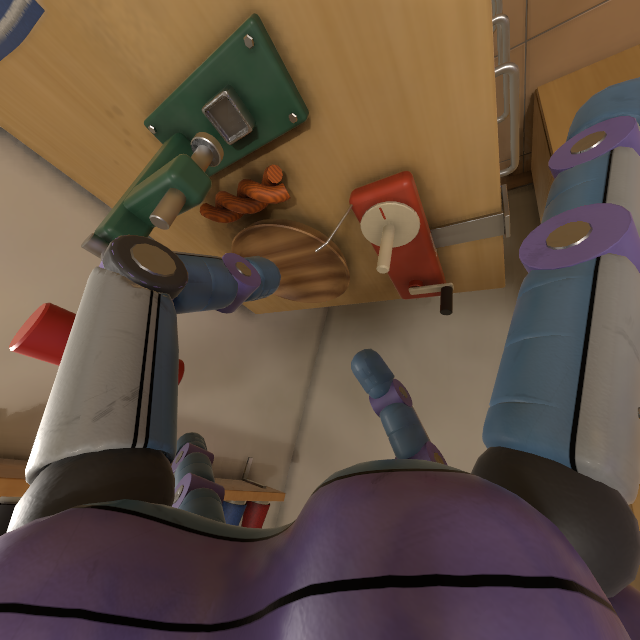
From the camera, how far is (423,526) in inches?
1.01

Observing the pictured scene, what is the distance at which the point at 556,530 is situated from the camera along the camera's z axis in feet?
0.097

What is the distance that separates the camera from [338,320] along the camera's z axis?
114.6cm

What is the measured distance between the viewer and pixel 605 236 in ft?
0.200

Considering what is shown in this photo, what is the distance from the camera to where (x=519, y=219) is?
3.097ft

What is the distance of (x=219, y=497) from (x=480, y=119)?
389 mm

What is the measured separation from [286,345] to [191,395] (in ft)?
1.212

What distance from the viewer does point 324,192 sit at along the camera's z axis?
393 millimetres

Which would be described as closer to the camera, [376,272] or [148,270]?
[148,270]

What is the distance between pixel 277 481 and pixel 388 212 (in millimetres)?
876

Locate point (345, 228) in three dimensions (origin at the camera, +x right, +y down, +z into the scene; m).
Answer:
(0.041, -0.149, 0.444)

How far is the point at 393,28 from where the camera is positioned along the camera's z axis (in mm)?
233

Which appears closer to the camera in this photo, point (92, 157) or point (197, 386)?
point (92, 157)

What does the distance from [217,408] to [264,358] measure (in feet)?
0.687

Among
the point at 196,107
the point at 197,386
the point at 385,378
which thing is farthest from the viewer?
the point at 197,386

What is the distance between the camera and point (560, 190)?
0.080m

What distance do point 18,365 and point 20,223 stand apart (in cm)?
22.8

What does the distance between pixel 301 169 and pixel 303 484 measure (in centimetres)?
89.5

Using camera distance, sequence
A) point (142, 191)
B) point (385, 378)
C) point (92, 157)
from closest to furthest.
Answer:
point (385, 378)
point (142, 191)
point (92, 157)

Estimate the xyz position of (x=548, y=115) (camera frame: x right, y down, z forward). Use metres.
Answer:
(0.595, -0.533, 0.712)

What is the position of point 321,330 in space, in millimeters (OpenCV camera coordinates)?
(6, 44, 1155)

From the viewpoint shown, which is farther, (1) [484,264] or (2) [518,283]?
(2) [518,283]

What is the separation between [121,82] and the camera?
0.322 meters
